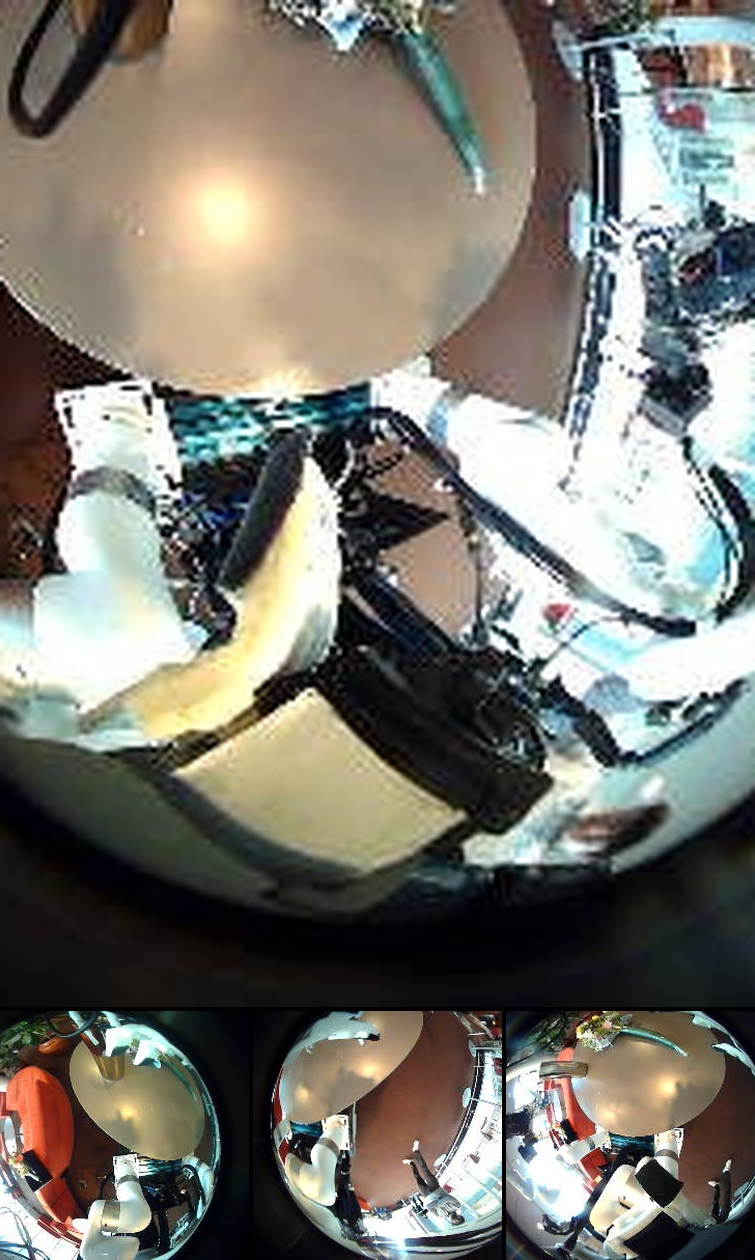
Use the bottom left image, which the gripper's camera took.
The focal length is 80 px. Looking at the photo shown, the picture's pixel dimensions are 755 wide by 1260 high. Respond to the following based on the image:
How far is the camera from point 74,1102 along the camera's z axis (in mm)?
941

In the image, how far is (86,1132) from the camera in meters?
0.99

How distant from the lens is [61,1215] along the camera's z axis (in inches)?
22.75

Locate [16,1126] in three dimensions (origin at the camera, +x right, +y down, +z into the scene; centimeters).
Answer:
(-172.3, -29.4, 42.8)

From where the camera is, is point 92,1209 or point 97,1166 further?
point 97,1166

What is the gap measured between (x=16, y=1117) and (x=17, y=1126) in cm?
18.7

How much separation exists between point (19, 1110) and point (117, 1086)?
1570mm

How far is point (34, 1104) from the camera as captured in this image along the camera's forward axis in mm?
342

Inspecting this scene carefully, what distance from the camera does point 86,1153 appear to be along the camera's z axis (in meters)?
1.01

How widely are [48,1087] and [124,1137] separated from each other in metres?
0.89

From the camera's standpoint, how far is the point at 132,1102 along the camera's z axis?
13.24 inches

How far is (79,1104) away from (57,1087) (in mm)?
390

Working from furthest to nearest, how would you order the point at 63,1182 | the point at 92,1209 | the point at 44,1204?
the point at 63,1182
the point at 44,1204
the point at 92,1209

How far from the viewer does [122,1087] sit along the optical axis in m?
0.33

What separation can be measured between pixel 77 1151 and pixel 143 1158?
0.97 meters

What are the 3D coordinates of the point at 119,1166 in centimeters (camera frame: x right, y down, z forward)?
(-1.6, 15.9, 40.9)

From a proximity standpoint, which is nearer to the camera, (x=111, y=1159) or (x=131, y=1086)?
(x=131, y=1086)

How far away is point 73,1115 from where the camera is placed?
937 millimetres

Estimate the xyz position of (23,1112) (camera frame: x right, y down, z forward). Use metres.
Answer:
(-1.357, -0.477, 0.461)

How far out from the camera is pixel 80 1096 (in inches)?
11.88

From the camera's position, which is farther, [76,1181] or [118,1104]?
[76,1181]

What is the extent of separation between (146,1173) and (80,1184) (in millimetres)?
1245

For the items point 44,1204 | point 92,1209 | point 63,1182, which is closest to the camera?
point 92,1209
